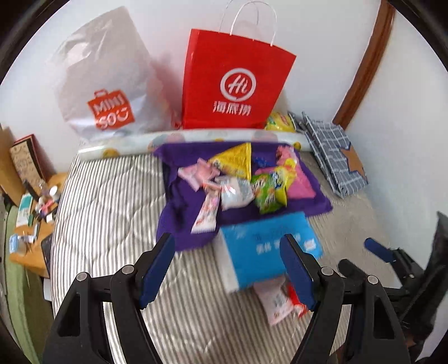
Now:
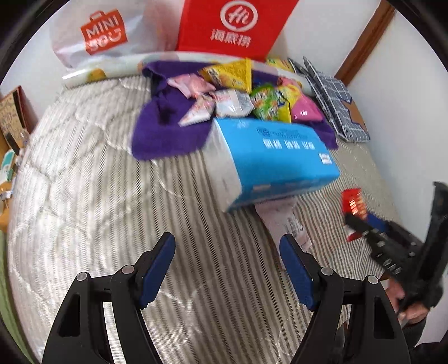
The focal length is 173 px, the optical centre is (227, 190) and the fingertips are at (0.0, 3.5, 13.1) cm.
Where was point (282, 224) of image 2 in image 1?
[272, 299]
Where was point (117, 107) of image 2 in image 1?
[136, 195]
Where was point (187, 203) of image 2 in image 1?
[203, 285]
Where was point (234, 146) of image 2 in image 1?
[234, 256]
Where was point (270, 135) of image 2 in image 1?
[262, 240]
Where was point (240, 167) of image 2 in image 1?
[238, 272]
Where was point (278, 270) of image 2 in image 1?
[267, 327]
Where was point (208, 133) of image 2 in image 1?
[216, 235]
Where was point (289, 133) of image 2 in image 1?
[279, 230]
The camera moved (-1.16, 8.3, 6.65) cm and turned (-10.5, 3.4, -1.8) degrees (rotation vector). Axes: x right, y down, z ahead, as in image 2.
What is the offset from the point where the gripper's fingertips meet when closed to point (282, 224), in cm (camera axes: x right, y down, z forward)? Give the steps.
Same point in image 1: (272, 299)
Lens distortion: too large to triangulate
Depth by eye: about 17.2 cm
Right of the camera: about 5.7 cm
Down from the camera: about 3.6 cm
From the fingertips = (right, down, depth) - fingertips = (5.7, 3.6, 17.2) - (0.0, 3.5, 13.1) = (5.7, 0.1, 4.1) cm
If I closed now, would that point be between the fingertips? no
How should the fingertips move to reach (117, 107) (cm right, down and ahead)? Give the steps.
Same point in image 1: (136, 195)
Lens distortion: too large to triangulate
Depth by eye: about 20.8 cm
Right of the camera: about -17.4 cm
Down from the camera: about -13.2 cm
From the fingertips = (right, down, depth) - fingertips = (-17.4, -13.2, 20.8) - (0.0, 3.5, 13.1) = (-17.4, -16.7, 7.7) cm
If I closed now, would that point be between the fingertips? no
